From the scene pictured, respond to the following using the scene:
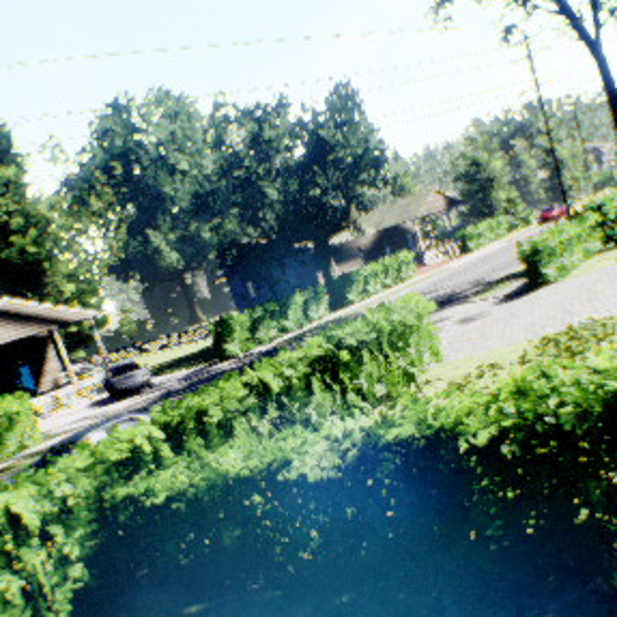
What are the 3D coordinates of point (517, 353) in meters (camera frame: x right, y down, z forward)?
(4.54, 1.03, 14.76)

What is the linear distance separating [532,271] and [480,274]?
1360cm

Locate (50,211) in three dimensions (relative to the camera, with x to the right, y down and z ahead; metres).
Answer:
(-23.67, -8.56, 65.37)

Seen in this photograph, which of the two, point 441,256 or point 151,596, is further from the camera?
point 441,256

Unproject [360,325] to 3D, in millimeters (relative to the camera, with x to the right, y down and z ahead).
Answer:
(1177, 450, 15443)

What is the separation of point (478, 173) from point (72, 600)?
68.4m

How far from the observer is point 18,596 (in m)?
8.27

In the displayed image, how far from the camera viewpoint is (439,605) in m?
6.30

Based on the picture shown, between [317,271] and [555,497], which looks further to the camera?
[317,271]

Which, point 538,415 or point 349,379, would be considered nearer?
point 538,415

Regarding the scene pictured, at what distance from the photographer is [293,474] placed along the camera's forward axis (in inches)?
282

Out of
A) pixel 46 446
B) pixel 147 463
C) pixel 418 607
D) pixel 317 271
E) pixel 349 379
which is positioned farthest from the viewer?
pixel 317 271

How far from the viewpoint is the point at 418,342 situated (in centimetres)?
1672

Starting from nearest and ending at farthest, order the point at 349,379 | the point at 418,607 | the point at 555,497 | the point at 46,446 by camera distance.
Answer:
the point at 555,497, the point at 418,607, the point at 349,379, the point at 46,446

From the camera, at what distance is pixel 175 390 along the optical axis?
3058cm

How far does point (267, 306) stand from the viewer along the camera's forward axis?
39150 millimetres

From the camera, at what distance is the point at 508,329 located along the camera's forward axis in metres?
19.0

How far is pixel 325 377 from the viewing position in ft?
45.9

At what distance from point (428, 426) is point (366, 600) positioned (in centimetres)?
214

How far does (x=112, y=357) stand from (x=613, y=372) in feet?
215

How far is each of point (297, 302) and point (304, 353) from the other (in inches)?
1103

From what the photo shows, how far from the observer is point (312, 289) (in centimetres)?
4215

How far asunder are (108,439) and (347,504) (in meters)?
5.23
